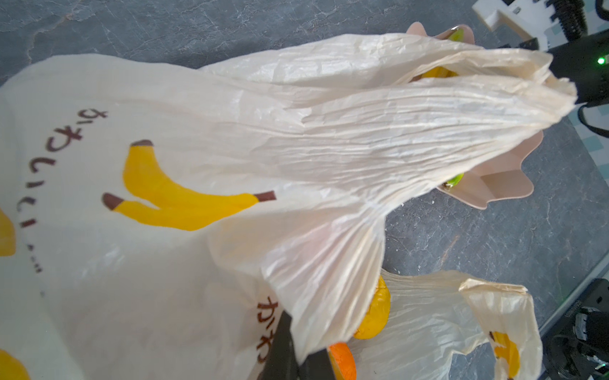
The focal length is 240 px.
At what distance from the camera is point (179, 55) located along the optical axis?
0.943ft

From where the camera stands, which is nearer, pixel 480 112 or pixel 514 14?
pixel 480 112

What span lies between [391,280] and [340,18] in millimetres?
369

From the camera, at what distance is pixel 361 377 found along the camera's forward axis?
9.88 inches

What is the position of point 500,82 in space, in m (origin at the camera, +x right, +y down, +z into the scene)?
(0.104, -0.053, 0.133)

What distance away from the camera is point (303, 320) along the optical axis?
0.271 ft

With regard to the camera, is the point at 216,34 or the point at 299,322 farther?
the point at 216,34

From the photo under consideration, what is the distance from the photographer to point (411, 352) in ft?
0.856

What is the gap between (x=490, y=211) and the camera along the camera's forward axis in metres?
0.388

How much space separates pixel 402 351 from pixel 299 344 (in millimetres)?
244

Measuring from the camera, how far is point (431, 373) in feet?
0.821

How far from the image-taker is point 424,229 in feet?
1.115

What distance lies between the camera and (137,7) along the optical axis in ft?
0.932

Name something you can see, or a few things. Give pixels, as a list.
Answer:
- orange tangerine (345, 363)

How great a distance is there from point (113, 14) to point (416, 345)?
1.605 feet

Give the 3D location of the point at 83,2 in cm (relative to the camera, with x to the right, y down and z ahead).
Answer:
(-25.4, -20.2, 26.6)

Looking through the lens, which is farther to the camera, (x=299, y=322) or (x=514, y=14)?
(x=514, y=14)

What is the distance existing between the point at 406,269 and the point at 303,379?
0.288m
